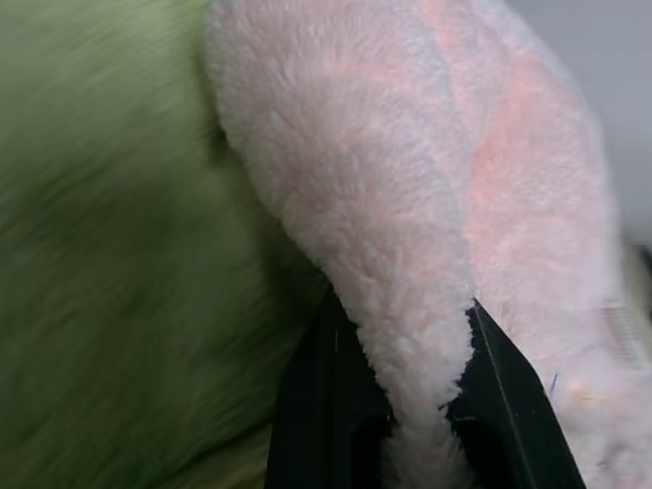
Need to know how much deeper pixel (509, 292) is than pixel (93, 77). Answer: About 2.0 centimeters
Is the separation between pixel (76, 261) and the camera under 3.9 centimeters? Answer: Nope
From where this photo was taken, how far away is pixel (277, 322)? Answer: About 9.1 centimeters
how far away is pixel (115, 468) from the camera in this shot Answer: About 7.6 centimeters
